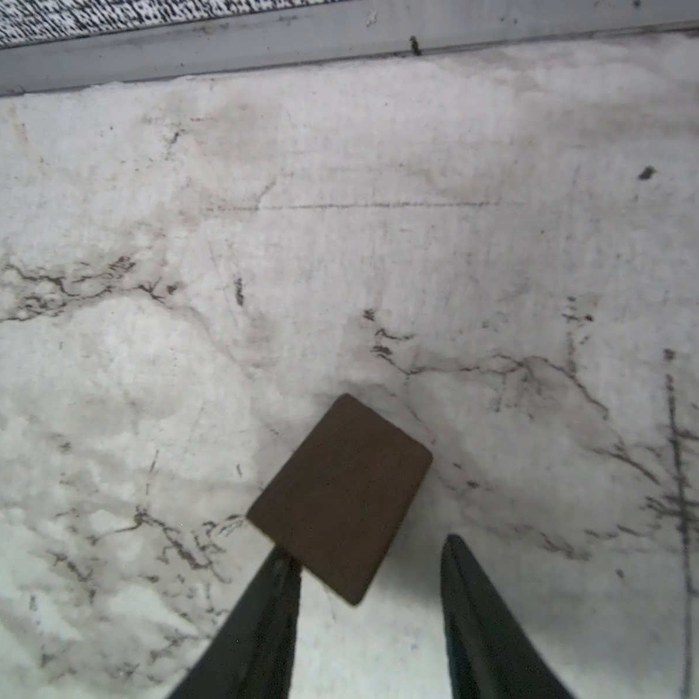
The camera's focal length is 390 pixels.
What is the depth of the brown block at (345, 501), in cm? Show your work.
Actual size ≈ 3.7 cm
Edges: (299, 561), (402, 431)
Size in pixels = sqrt((402 - 299)^2 + (561 - 431)^2) = 166 px
Distance = focal length * actual size / size in pixels = 390 * 3.7 / 166 = 8.7 cm
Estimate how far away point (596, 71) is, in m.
0.101
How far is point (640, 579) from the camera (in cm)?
8.9
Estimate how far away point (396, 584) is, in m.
0.101
